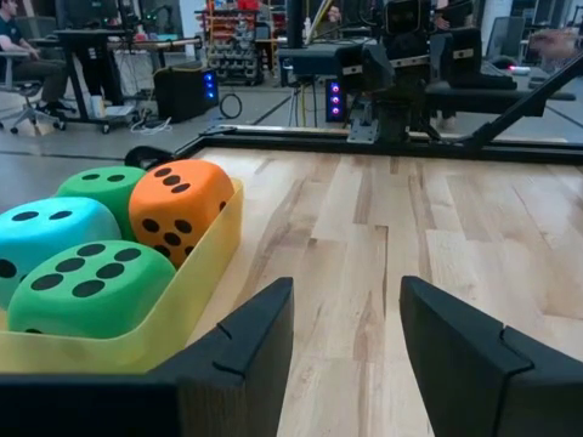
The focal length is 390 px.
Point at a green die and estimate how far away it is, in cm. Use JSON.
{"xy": [105, 183], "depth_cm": 38.5}
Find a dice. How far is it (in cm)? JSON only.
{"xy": [56, 223], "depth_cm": 30.5}
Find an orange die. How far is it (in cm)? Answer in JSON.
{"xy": [182, 193], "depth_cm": 35.4}
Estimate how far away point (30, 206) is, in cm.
33.2
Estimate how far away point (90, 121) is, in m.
4.473
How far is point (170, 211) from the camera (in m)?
0.350
